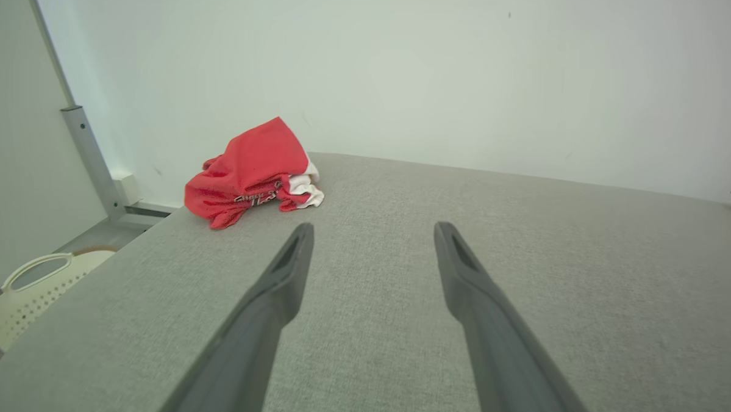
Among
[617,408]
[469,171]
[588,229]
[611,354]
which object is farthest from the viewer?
[469,171]

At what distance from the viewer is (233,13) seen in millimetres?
632

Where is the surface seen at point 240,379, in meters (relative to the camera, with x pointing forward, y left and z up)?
(0.058, 0.026, -0.035)

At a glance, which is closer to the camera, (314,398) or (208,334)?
(314,398)

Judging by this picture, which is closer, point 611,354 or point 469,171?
point 611,354

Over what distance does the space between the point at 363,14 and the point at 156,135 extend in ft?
2.03

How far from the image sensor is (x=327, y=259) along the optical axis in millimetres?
279

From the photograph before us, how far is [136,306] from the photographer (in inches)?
9.41

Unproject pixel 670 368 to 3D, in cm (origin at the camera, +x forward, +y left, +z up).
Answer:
(18.7, -21.9, -11.5)

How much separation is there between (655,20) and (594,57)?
0.360 ft

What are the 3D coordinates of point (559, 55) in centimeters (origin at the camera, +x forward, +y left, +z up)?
(54.9, -36.5, 28.4)

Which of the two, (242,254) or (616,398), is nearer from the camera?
(616,398)

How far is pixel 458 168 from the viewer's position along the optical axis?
1.597 feet

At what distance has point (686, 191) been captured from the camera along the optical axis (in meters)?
0.59

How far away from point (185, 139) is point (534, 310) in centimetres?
86.1

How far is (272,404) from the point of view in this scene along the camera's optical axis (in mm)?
177

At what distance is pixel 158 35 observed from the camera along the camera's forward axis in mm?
679

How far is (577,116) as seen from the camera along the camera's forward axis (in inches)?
22.96

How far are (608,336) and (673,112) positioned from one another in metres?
0.60

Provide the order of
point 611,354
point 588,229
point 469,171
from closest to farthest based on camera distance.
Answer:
point 611,354 → point 588,229 → point 469,171

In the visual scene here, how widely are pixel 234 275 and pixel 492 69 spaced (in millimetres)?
587

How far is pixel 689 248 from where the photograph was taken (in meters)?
0.30

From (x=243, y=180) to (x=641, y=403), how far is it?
0.39 meters
